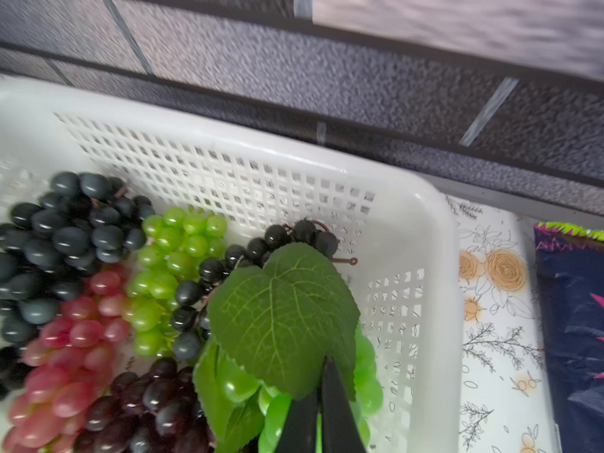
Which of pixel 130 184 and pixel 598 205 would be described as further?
pixel 598 205

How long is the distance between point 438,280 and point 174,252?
0.20 m

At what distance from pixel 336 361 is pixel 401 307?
0.09 m

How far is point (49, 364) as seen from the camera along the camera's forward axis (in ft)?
0.59

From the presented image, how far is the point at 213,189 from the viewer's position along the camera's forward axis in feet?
0.73

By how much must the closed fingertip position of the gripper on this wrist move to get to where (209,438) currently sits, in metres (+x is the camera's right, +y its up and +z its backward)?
(-0.060, -0.066, -0.058)

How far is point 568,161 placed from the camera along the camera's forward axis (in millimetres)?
241

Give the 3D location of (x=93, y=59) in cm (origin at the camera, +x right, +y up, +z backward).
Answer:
(-24.7, 18.5, -31.5)

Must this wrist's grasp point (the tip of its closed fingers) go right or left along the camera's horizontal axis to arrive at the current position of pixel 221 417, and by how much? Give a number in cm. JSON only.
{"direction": "left", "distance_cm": 4.4}

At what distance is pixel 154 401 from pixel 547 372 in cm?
30.7

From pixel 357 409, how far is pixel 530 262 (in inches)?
9.95

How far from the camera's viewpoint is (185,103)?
13.03 inches

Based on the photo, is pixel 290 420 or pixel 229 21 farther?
pixel 229 21

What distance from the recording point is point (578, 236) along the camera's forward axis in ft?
0.70

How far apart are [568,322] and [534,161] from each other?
150mm

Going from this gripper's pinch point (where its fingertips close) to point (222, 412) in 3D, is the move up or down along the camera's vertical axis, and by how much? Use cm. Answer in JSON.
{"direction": "down", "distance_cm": 3.3}

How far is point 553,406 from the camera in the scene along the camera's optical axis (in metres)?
0.19

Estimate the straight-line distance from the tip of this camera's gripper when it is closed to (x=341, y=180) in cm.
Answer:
11.6

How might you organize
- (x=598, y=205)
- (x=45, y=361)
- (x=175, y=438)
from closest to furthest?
(x=175, y=438) → (x=45, y=361) → (x=598, y=205)

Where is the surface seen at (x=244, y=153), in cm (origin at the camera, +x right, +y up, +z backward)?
(-3.9, 4.8, -18.0)

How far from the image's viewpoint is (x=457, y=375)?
4.64 inches

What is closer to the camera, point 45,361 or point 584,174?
point 45,361

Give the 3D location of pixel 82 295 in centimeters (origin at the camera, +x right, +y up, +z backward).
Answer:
(-17.1, -5.0, -20.7)

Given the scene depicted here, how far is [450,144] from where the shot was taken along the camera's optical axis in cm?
26.4

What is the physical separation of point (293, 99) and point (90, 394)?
0.942 ft

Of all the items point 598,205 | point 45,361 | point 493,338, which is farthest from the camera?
point 598,205

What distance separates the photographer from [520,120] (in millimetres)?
225
